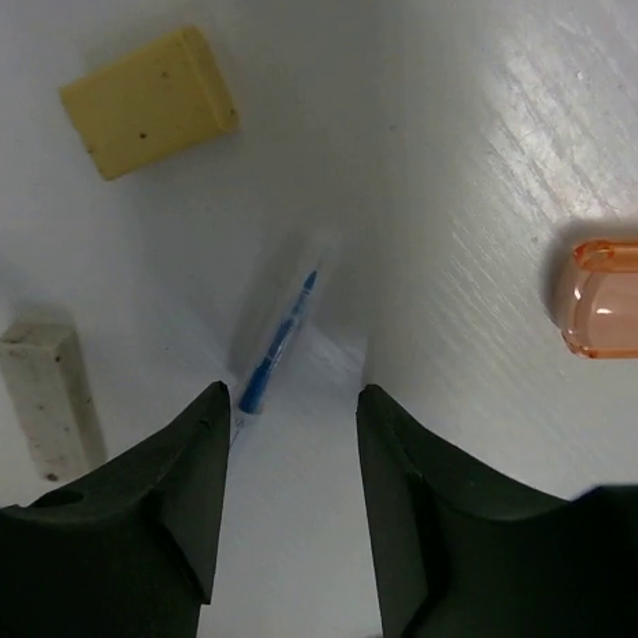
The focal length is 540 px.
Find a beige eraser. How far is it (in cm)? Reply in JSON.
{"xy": [160, 101], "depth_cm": 11.4}
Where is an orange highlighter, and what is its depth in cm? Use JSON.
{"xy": [631, 299], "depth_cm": 11.7}
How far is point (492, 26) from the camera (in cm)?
10.6
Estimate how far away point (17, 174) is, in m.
0.14
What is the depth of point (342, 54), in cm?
11.3
